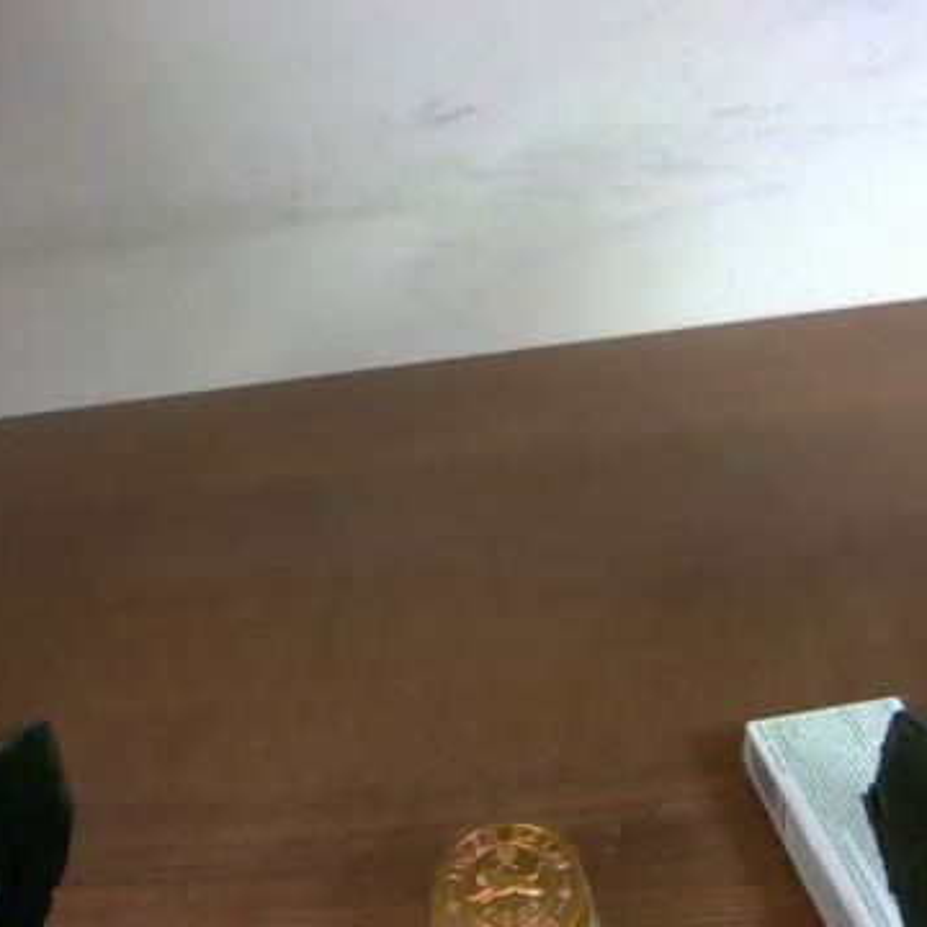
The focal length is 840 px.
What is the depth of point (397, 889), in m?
0.27
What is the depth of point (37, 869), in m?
0.09
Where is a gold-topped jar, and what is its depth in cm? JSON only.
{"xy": [508, 874], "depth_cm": 20.7}
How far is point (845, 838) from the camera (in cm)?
22.9
